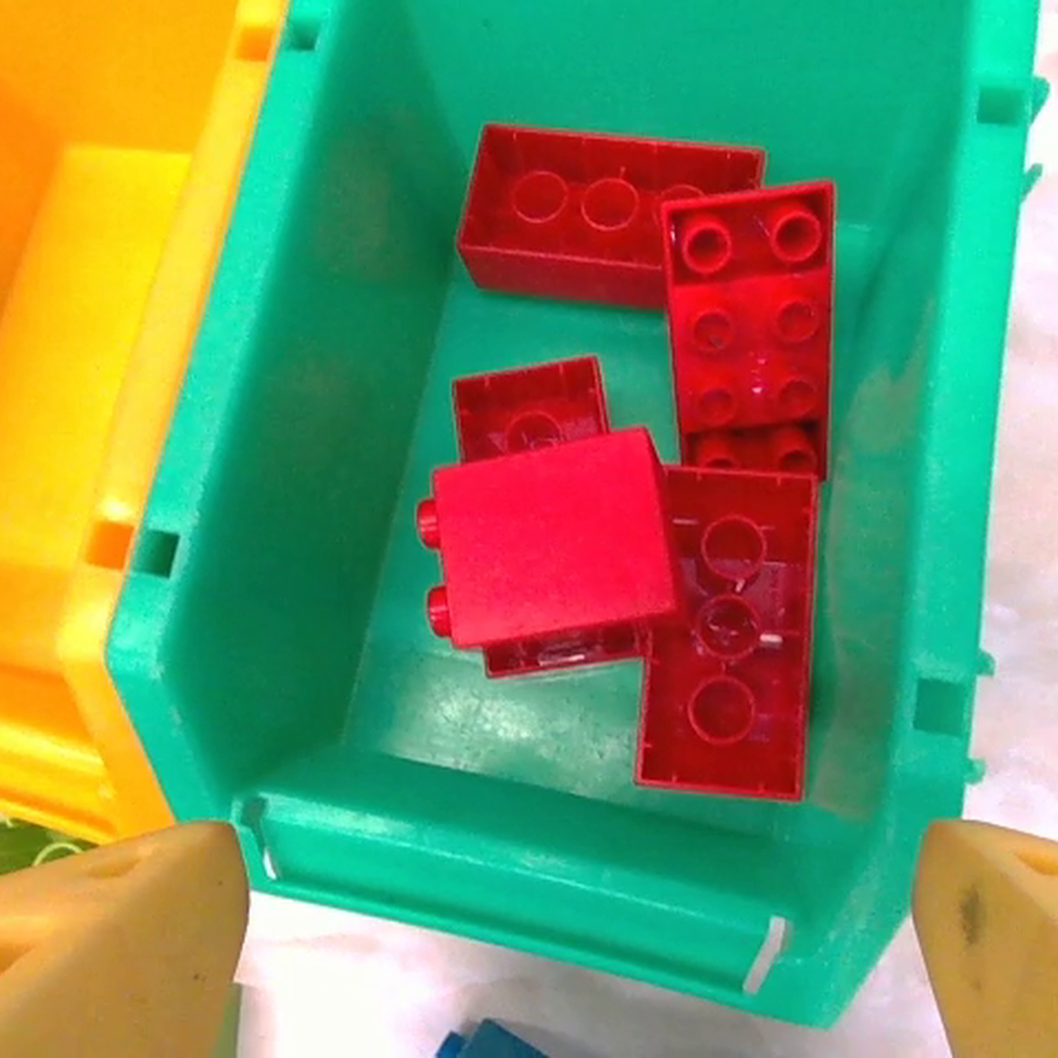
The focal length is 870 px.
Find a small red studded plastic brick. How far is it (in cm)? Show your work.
Position in the image: (563, 203)
Endpoints: (602, 301), (617, 137)
Span in the image = √((617 - 602)² + (301 - 137)²) = 165 px
True span ≈ 3.5 cm
Depth = focal length × true span / span in the image = 870 × 3.5 / 165 = 18.5 cm
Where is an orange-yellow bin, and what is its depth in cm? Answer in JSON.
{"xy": [58, 144], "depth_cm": 23.5}
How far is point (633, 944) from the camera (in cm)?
15.2
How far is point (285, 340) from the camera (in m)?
0.141
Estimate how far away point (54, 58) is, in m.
0.201
